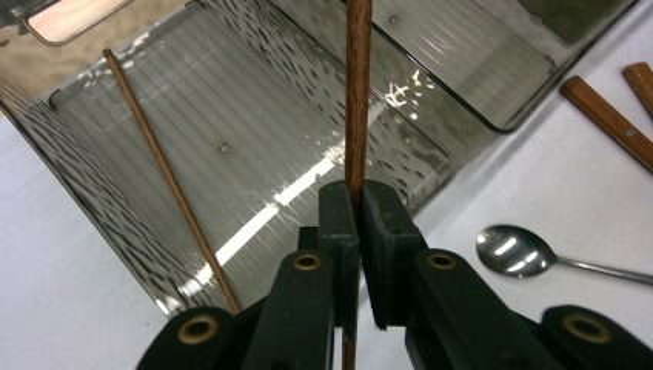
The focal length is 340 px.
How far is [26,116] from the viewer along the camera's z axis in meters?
0.194

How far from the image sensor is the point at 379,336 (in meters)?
0.219

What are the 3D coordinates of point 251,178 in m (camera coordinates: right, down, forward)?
(-0.055, -0.005, 0.245)

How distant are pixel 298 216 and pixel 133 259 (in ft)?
0.351

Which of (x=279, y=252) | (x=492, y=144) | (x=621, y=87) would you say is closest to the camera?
(x=492, y=144)

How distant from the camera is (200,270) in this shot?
223 mm

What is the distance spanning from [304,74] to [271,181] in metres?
0.080

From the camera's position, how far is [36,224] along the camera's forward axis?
0.230 metres

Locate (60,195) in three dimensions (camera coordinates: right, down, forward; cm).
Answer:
(-19.0, 0.7, 23.8)

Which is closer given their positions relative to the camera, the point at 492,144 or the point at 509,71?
the point at 492,144

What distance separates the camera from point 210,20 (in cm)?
28.4

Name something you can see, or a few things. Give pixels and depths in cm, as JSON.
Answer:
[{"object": "brown chopstick", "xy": [358, 93], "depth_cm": 8.5}]

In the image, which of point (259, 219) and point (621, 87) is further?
point (621, 87)

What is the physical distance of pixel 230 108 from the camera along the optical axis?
0.261 metres

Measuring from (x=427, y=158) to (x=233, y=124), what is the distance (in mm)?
149

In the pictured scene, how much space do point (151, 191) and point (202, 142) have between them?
51 mm

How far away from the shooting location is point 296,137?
256mm

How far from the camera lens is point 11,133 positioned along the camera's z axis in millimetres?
250
